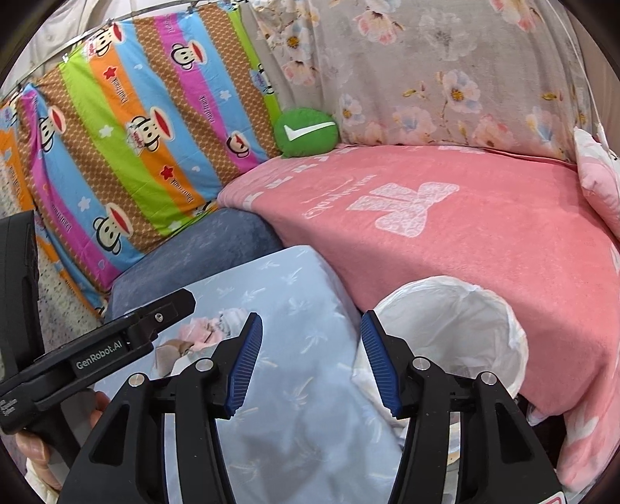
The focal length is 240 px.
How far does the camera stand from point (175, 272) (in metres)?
0.726

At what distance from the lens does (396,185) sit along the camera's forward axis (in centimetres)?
61.6

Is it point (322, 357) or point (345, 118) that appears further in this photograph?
point (345, 118)

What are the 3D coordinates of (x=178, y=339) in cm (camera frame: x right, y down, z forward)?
(-26.7, 15.8, 40.8)

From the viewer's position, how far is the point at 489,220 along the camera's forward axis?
38.9 cm

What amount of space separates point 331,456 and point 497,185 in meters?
0.680

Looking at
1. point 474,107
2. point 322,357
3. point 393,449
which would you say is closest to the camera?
point 393,449

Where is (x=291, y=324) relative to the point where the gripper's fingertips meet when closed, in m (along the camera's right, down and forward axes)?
(-0.036, 0.072, 0.272)

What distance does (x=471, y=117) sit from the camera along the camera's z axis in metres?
0.616

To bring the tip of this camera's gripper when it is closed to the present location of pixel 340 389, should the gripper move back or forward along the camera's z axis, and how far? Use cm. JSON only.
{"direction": "forward", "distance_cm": 15.1}

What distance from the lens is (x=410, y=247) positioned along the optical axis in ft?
1.337

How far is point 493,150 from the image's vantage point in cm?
64.1

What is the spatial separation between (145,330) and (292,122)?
131.5 centimetres

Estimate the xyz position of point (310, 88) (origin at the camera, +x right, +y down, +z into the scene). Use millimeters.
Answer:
(-6, -915, 1043)

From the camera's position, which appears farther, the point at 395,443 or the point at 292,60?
the point at 292,60

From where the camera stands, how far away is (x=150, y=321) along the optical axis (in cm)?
10.8

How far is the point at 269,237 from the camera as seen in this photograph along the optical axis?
35.57 inches

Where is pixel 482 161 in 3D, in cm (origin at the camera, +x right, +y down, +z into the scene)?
(56.6, -33.1, 59.8)

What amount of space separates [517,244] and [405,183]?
0.366 metres

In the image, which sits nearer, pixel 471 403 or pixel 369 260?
pixel 471 403

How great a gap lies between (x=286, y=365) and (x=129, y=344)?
280mm

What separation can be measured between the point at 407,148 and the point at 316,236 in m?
0.636

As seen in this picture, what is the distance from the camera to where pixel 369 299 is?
54.3cm

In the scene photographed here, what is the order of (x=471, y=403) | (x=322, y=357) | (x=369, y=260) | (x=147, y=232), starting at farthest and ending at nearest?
(x=147, y=232), (x=369, y=260), (x=322, y=357), (x=471, y=403)

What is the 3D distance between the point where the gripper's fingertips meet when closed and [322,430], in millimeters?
203

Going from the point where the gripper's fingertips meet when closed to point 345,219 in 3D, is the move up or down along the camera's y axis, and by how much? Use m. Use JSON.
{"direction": "up", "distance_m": 0.131}

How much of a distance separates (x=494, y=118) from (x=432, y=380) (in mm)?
934
